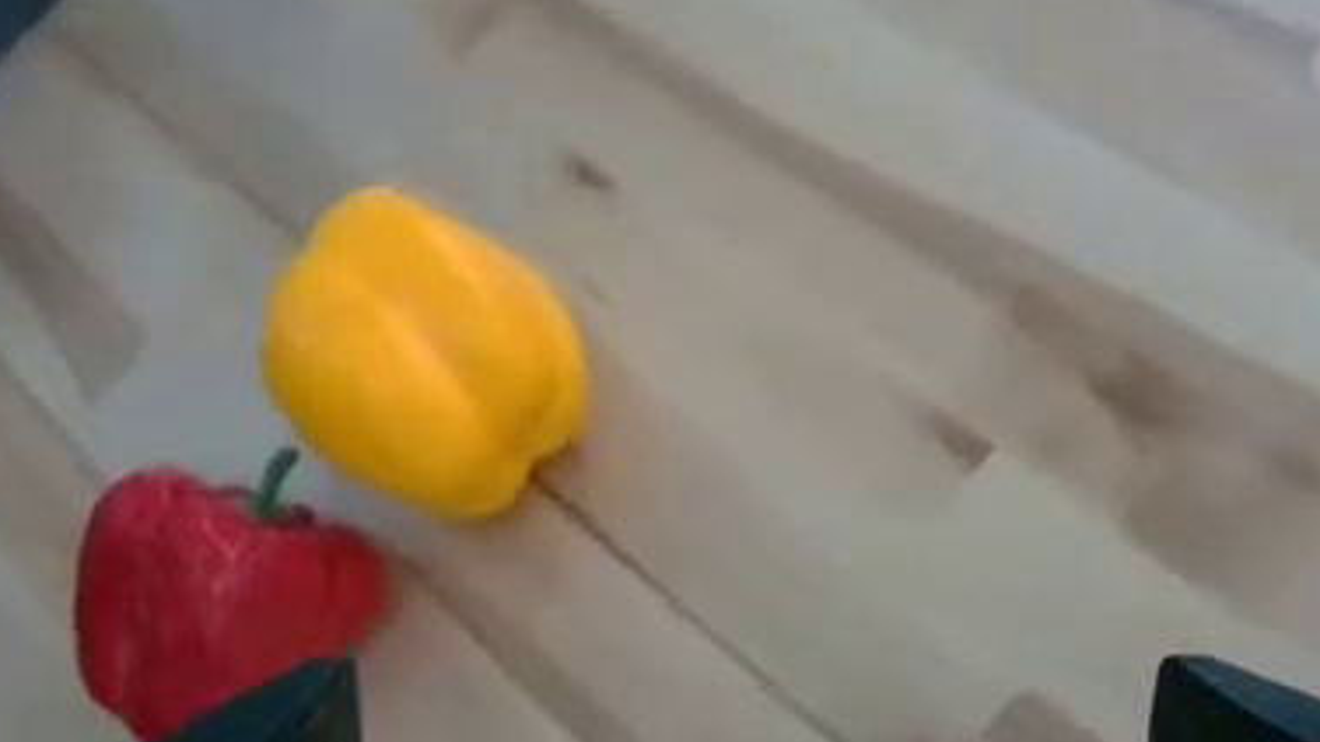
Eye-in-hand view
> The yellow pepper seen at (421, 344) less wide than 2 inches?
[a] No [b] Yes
a
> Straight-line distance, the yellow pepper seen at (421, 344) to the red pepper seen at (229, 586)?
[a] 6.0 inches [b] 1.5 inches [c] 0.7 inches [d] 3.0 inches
d
